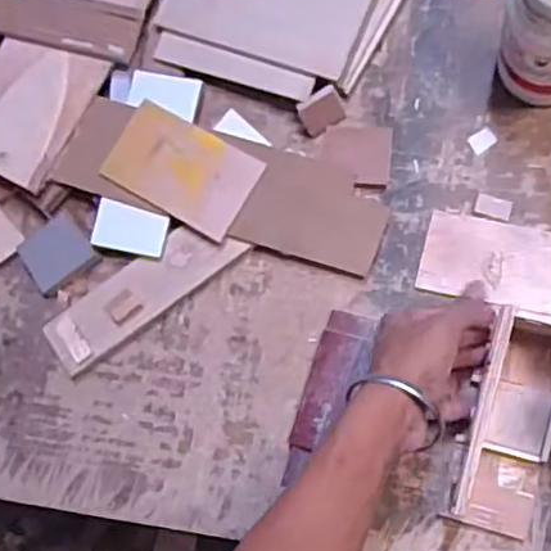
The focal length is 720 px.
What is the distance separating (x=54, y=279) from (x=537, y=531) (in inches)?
18.39

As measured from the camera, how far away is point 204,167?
64.3 cm

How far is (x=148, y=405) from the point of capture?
0.64 metres

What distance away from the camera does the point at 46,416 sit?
65.3 centimetres

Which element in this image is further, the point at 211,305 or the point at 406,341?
the point at 211,305

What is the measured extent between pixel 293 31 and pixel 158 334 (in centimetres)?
29.2

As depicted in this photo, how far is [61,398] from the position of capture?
0.66 metres

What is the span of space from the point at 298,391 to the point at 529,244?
0.750 ft

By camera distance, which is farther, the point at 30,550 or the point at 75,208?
the point at 30,550

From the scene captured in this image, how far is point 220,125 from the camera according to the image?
0.67 m

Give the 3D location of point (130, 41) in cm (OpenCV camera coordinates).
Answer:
(-12.9, -20.8, 68.5)

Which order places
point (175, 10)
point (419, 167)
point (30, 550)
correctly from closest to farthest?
point (419, 167)
point (175, 10)
point (30, 550)

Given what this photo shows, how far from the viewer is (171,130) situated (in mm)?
658

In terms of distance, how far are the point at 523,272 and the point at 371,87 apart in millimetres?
211

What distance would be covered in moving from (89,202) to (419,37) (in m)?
0.33

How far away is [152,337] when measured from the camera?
0.65 meters

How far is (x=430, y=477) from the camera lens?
56.4 centimetres

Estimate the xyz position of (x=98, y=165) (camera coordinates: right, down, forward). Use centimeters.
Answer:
(-15.4, -9.5, 65.8)

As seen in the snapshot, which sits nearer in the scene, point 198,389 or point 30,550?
point 198,389

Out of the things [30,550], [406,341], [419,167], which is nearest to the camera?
[406,341]

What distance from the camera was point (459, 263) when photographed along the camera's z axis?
1.940 ft

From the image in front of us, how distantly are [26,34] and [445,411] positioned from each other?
498mm

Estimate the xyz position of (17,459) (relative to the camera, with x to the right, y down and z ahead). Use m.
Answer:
(-0.230, 0.165, 0.649)
